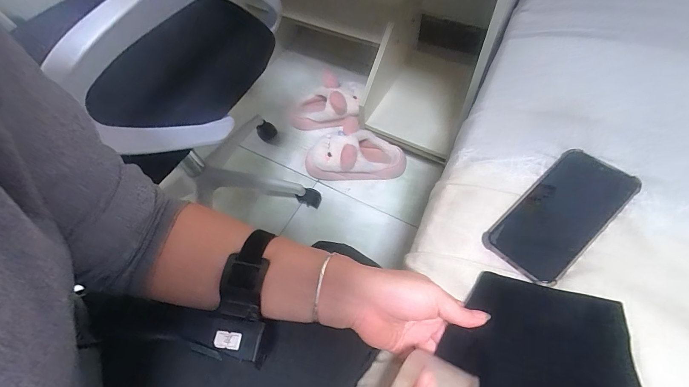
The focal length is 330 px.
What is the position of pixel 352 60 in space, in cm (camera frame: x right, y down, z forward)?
(2.7, -43.7, 107.7)

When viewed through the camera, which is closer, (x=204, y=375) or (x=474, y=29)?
(x=204, y=375)

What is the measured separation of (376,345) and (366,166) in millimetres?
615

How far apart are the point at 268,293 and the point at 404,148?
703 millimetres

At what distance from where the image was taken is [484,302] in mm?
315

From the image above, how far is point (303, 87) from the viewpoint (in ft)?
3.747

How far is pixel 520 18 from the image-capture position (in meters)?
0.509

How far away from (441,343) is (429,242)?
110mm

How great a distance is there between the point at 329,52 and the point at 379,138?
1.352 feet

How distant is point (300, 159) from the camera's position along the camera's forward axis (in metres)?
0.981

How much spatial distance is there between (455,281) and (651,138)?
0.272 metres

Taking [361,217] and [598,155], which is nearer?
[598,155]

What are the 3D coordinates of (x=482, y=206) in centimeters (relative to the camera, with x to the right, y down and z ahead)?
(16.2, 1.5, 38.3)

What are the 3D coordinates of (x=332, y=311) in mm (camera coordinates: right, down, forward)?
(-11, 104, 286)

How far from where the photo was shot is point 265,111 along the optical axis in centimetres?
108.3

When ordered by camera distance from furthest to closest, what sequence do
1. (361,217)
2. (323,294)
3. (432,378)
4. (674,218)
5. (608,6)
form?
(361,217), (608,6), (674,218), (323,294), (432,378)

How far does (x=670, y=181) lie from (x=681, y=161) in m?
0.029

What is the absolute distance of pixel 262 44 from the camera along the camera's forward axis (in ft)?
2.025

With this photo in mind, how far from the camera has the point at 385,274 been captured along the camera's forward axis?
29.1cm

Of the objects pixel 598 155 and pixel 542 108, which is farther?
pixel 542 108

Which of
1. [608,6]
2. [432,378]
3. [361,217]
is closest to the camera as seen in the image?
[432,378]

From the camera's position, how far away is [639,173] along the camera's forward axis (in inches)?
13.85

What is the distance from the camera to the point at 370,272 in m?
0.291
